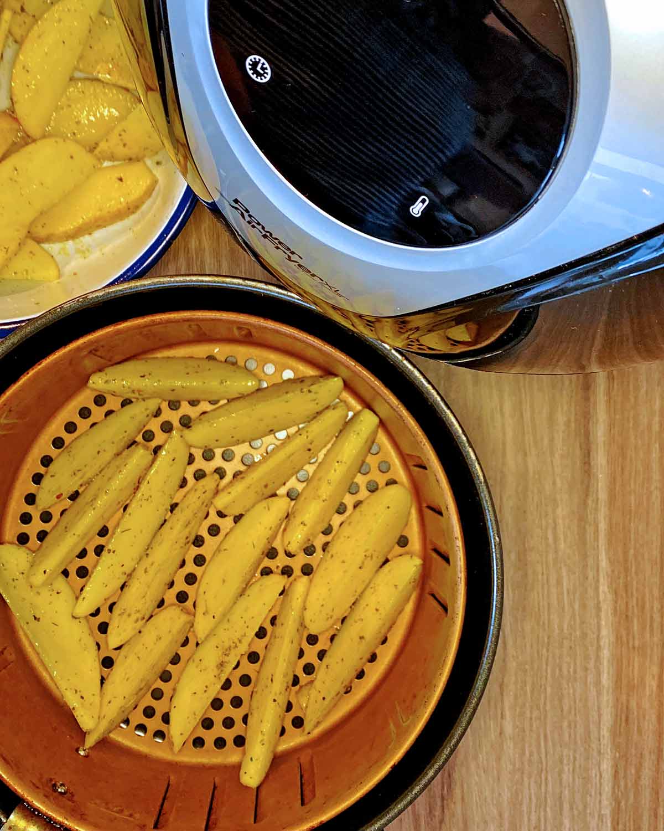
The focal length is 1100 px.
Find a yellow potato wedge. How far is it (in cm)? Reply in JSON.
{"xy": [273, 686], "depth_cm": 46.8}
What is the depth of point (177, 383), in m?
0.465
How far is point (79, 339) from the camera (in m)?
0.445
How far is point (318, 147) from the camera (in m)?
0.301
